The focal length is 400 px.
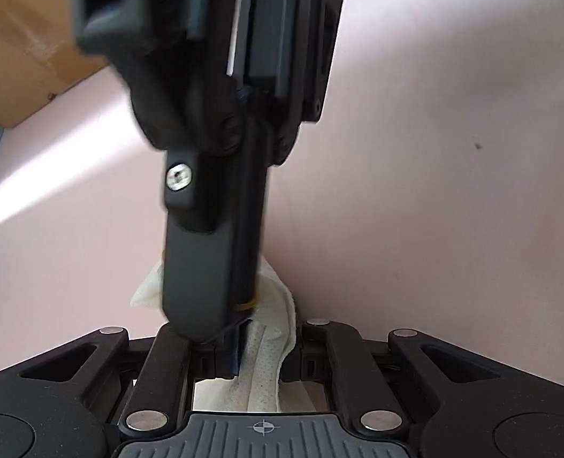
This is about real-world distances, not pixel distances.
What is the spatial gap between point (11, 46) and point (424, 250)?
0.346 m

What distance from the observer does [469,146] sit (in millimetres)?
171

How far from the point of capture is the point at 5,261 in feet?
0.940

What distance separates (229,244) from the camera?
0.089 m

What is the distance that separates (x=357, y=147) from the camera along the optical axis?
0.194 m

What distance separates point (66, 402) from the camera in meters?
0.061

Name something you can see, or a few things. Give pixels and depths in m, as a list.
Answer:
- brown cardboard box (1,35): 0.243 m

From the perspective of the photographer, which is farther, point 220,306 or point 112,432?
point 220,306

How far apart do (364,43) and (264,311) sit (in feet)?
0.565

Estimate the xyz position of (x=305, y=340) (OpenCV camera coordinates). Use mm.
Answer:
(7, 32, 111)

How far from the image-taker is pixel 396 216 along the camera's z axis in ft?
0.572

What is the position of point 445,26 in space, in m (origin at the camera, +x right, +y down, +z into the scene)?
(0.096, -0.115, 0.197)

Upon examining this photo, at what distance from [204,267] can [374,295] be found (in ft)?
0.315

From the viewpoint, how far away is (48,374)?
7.5cm

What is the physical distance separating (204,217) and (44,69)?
0.320 meters

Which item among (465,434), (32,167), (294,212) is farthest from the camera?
(32,167)

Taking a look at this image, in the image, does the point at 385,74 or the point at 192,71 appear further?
the point at 385,74

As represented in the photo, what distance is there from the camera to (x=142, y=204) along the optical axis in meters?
0.239
